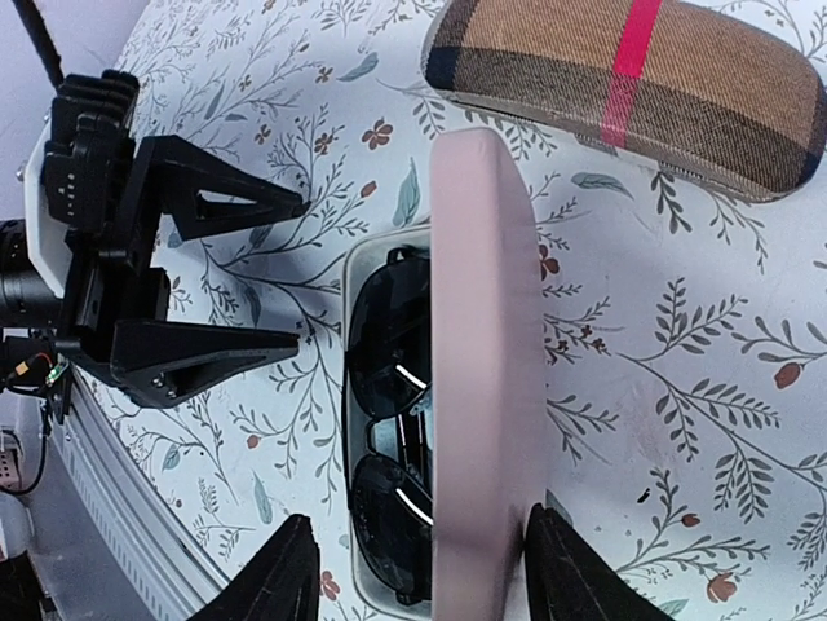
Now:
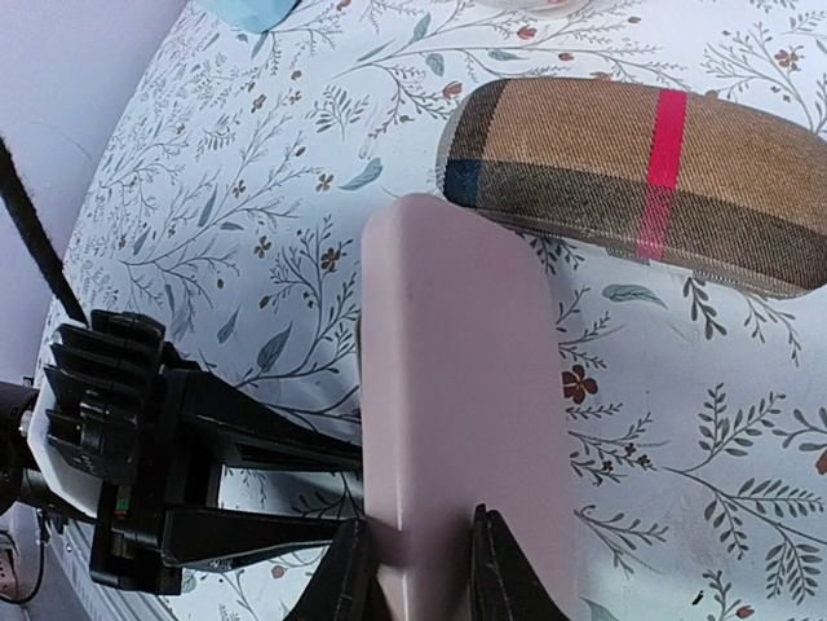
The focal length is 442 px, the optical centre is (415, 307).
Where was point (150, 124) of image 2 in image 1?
[164, 29]
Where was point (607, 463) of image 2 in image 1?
[563, 343]
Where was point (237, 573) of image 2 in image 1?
[216, 445]
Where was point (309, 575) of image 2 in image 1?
[280, 443]
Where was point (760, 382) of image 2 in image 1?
[722, 282]
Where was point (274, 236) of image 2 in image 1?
[274, 124]
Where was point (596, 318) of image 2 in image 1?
[563, 202]
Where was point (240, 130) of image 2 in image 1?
[250, 29]
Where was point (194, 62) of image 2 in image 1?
out of view
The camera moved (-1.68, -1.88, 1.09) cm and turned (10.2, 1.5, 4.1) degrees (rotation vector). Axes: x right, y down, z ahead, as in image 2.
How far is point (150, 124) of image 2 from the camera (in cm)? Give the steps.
Match in image 1: (164, 29)
Lens distortion: too large to triangulate
Depth ~ 42.5 cm
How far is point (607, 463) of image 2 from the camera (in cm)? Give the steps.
Match in image 1: (563, 343)
Lens distortion: too large to triangulate
Depth ~ 14.0 cm
